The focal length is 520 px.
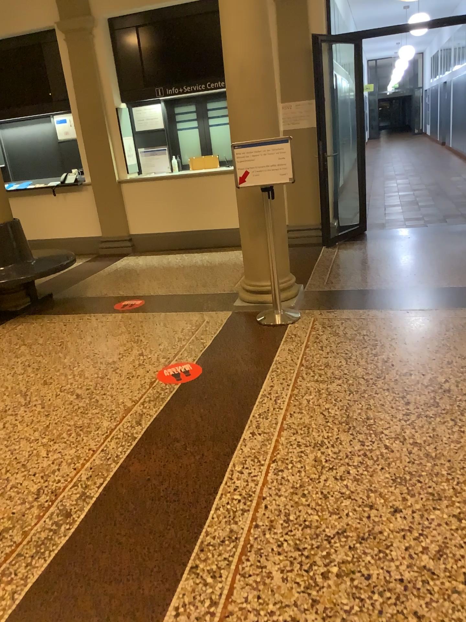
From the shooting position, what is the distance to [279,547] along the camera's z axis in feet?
6.19

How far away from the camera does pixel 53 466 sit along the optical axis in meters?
2.51

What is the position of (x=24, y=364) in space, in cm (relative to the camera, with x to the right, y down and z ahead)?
(-153, 44, 380)

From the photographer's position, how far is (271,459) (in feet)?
7.83

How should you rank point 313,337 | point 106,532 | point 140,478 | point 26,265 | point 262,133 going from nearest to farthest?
point 106,532
point 140,478
point 313,337
point 262,133
point 26,265

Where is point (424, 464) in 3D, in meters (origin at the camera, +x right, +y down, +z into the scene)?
(0.83, 0.69, 2.22)

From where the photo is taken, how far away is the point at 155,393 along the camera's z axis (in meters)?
3.12

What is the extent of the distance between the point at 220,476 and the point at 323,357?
4.23 ft

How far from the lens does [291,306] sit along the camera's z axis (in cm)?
423

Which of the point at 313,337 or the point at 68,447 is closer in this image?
the point at 68,447

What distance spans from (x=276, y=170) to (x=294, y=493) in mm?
2347

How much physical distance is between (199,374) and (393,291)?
6.54 ft

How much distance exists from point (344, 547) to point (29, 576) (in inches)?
45.2

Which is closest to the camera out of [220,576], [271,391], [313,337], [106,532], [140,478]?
[220,576]

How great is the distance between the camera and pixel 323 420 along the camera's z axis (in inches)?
104

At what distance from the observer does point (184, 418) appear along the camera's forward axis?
2.82 metres

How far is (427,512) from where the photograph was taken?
77.0 inches

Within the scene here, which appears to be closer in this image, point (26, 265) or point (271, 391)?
point (271, 391)

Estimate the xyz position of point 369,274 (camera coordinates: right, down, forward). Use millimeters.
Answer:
(1294, -280, 4875)

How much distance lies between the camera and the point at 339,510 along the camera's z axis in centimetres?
203

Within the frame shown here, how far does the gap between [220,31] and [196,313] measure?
7.17ft

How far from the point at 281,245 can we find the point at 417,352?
4.41ft

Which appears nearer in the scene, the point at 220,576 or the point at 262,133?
the point at 220,576
